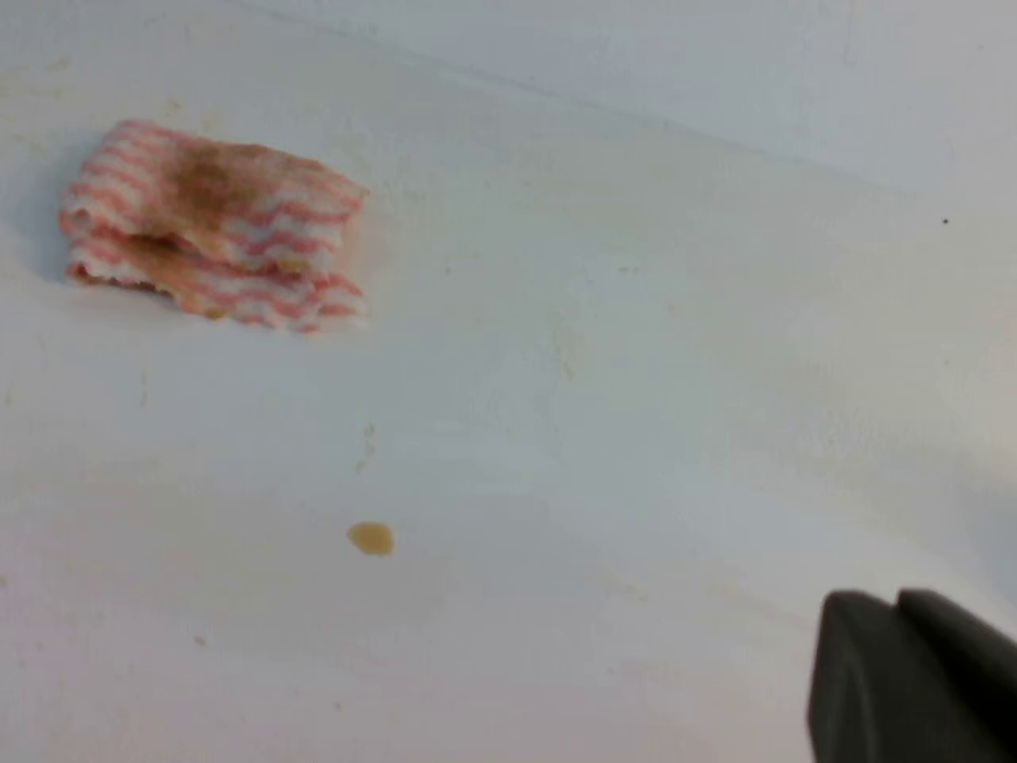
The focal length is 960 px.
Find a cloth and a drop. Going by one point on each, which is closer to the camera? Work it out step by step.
Cloth: pixel (212, 223), depth ≈ 38.8 cm
Drop: pixel (369, 539), depth ≈ 30.5 cm
Comparison: 30.5 < 38.8
Answer: drop
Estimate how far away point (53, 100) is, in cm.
44.6
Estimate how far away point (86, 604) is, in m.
0.27
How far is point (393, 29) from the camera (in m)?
0.56
